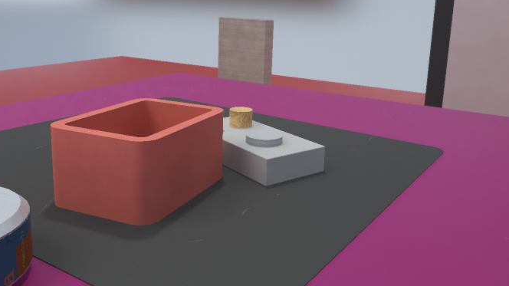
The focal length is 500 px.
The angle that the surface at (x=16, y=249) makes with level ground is 90 deg.
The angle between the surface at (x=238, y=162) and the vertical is 0 deg.
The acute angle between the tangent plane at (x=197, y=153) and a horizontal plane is 90 deg.
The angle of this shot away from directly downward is 73 deg.
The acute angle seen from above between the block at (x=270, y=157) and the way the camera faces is 38 deg.
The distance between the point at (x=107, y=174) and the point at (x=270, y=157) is 12.5 cm.
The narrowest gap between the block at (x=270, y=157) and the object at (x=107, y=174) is 1.5 cm.
